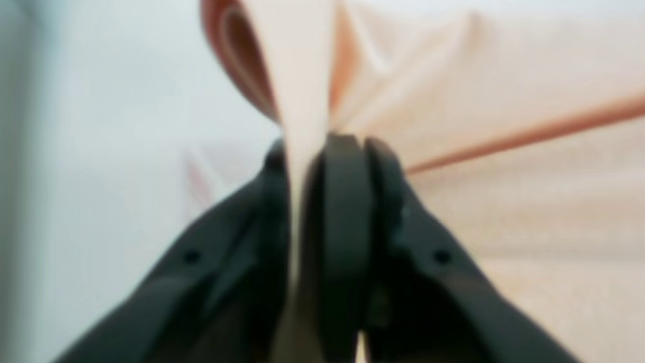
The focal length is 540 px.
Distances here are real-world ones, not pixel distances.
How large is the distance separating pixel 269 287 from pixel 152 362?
1.24 inches

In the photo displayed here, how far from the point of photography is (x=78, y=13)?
553 millimetres

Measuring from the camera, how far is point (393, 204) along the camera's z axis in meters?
0.10

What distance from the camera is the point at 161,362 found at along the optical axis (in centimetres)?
6.7

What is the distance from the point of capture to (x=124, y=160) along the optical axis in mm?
460

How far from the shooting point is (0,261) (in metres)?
0.54

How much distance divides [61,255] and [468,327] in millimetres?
439

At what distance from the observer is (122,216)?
440 mm

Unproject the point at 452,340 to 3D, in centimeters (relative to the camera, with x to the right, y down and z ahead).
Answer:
(1.8, 2.3, 7.5)

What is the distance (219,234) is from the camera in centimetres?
9.2

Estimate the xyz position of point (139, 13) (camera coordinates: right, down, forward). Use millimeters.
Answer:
(-176, -162, 527)

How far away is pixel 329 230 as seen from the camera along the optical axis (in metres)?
0.09

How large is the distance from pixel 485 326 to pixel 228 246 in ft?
0.14

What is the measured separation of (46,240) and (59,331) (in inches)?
3.21

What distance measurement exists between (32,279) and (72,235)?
0.05 m

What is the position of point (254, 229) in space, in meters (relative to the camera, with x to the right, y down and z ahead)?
(-0.012, 0.009, 0.096)

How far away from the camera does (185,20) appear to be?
50.6 centimetres

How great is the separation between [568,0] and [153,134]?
1.132ft
